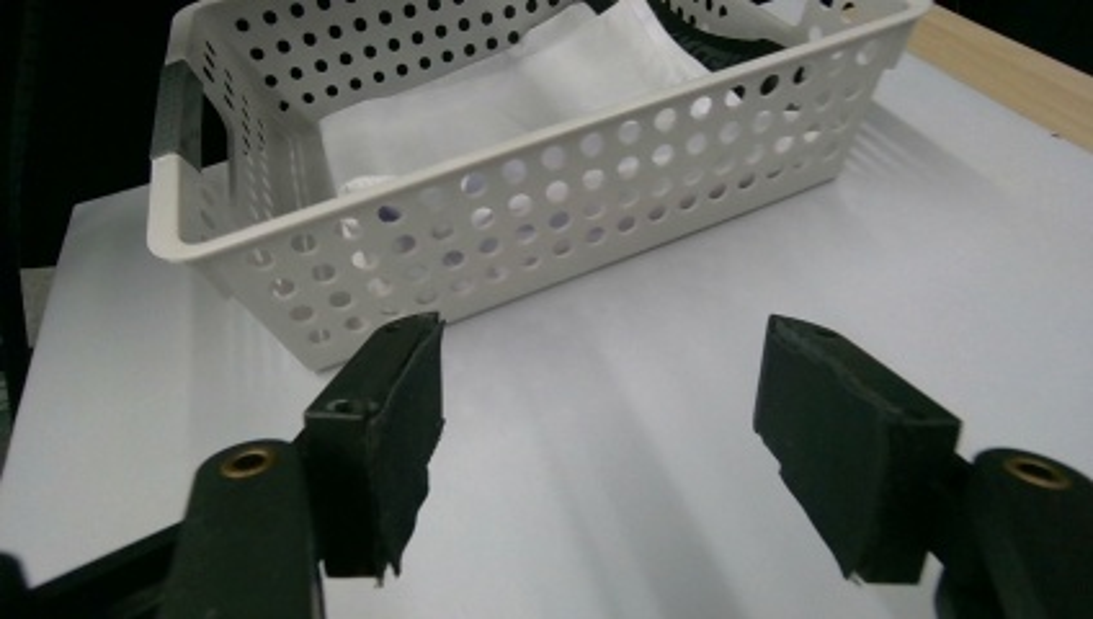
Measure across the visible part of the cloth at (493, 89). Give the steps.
Physical size ≈ 21.3 cm
Opposite edges: (324, 147), (664, 31)
Size in pixels = √((664 - 324)² + (147 - 31)²) = 359 px
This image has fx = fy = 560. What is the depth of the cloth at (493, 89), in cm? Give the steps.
Depth = focal length · physical size / size in pixels = 560 · 21.3 / 359 = 33.2 cm
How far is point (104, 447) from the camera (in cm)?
22.8
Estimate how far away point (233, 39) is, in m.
0.30
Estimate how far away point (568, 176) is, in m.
0.21
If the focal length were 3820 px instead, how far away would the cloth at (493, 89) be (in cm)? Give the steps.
Depth = focal length · physical size / size in pixels = 3820 · 21.3 / 359 = 226.6 cm
